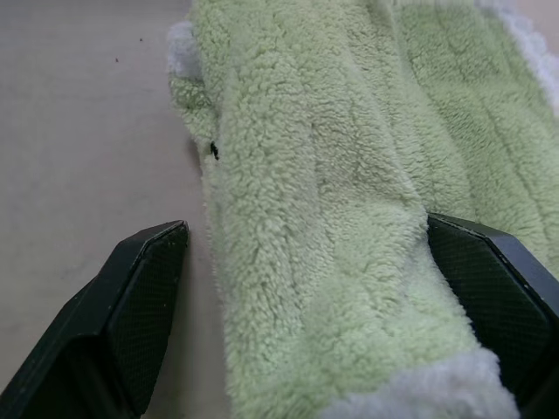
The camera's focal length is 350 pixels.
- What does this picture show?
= A fluffy light green cloth with white edging lies on a pale surface, with two black gripper fingers near it.
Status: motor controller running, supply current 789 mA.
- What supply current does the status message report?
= The reported supply current is 789 mA.
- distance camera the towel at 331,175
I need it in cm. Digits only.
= 8.3
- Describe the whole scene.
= A soft, pale green cloth with fuzzy white trim is spread over a plain, light greyish surface. Two dark gripper fingers reach in from the lower left and lower right, and the right one is against the cloth. There is a small dark mark near the cloth's left edge.
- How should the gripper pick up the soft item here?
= Pinch a fold of the fabric between the fingers and lift it slowly.
